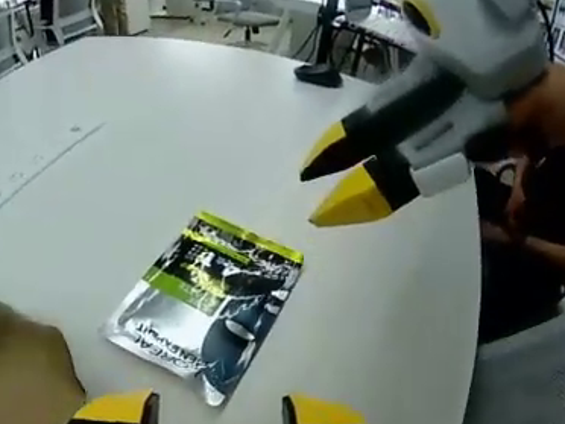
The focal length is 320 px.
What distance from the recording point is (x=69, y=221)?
292 millimetres

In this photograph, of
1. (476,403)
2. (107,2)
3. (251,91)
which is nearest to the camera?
(476,403)

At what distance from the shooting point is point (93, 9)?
6.720 ft

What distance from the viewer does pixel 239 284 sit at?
0.272 m

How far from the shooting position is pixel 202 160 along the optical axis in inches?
15.25

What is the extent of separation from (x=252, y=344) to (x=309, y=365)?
49mm

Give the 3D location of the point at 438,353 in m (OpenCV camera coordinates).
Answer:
(0.153, 0.124, 0.255)

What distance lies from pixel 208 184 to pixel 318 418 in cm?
30.3

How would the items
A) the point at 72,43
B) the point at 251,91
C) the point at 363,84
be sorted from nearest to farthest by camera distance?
1. the point at 251,91
2. the point at 363,84
3. the point at 72,43

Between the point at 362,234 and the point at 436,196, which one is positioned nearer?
the point at 362,234

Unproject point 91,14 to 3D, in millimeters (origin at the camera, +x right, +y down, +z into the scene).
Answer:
(-1541, -1824, 2057)

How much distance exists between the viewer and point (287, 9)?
1.788m

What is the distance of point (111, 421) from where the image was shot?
0.069 meters

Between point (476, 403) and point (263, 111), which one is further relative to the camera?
point (263, 111)

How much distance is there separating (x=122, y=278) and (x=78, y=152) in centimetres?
23.3

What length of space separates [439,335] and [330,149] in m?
0.206

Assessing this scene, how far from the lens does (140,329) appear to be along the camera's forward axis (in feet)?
0.746

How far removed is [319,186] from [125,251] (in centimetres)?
23.1

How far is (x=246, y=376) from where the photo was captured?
219 mm

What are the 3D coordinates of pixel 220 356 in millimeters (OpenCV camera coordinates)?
(-45, 111, 225)

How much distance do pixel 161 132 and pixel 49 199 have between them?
182 mm

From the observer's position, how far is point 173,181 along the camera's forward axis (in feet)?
1.163

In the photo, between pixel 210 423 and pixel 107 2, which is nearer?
pixel 210 423
